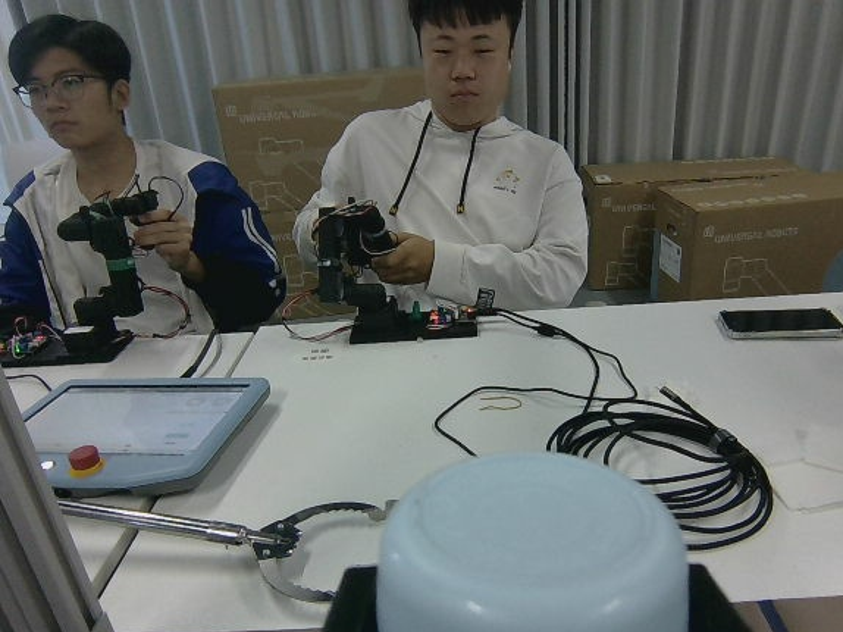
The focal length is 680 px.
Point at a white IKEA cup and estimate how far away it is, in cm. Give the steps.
Location: (533, 569)
Edge pixels: (378, 579), (686, 579)
Size in pixels = 686 - 378 = 308 px
Real size ≈ 5.4 cm
Depth = focal length * real size / size in pixels = 680 * 5.4 / 308 = 11.9 cm
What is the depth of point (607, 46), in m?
3.000
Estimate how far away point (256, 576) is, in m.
0.624
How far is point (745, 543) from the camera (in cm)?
63.3
